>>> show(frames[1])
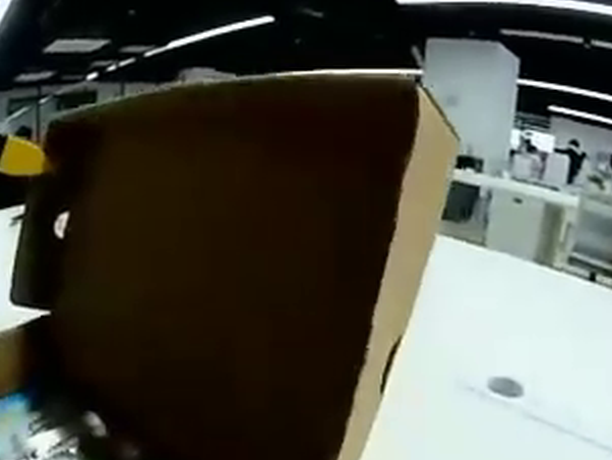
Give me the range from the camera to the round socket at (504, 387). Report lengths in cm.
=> 39.2
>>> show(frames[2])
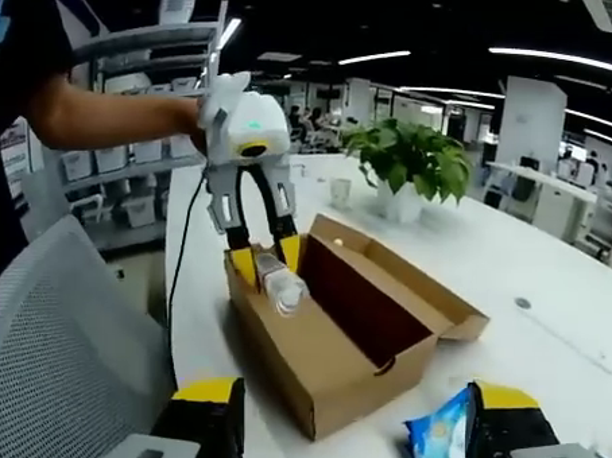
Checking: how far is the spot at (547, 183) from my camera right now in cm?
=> 217.7
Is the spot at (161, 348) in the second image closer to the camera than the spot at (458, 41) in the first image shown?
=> yes
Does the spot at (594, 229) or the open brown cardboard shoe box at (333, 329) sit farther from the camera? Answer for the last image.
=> spot at (594, 229)
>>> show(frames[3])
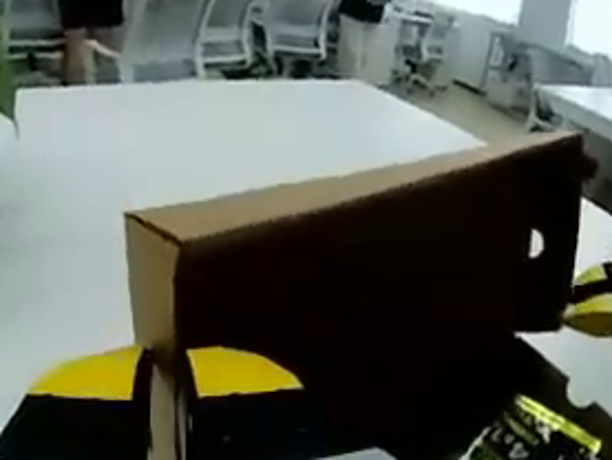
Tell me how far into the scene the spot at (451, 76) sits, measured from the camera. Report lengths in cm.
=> 511.1
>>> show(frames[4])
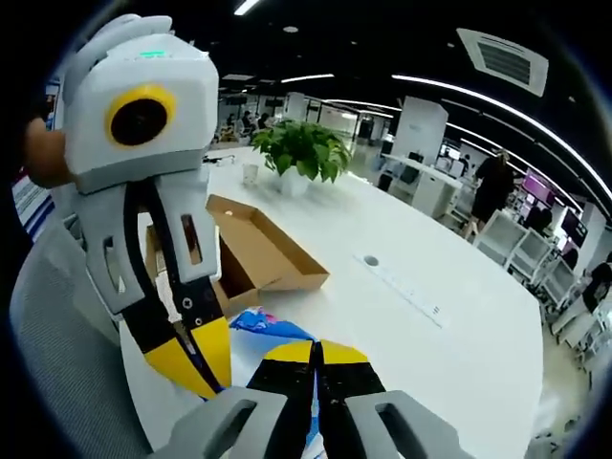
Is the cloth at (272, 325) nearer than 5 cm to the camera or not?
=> no
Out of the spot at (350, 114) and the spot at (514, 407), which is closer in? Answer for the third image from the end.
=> spot at (514, 407)
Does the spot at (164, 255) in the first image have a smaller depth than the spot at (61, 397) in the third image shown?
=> no
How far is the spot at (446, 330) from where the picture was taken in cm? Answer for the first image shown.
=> 52.1
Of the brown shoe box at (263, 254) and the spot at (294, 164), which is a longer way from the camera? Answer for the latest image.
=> spot at (294, 164)
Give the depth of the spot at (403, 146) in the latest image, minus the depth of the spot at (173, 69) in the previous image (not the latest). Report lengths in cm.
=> 251.9
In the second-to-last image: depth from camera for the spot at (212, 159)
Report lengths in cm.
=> 70.1
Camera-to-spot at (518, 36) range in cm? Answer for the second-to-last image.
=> 461.8
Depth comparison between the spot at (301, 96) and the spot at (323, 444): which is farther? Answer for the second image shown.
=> spot at (301, 96)
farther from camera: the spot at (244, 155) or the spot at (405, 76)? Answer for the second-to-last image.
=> spot at (405, 76)
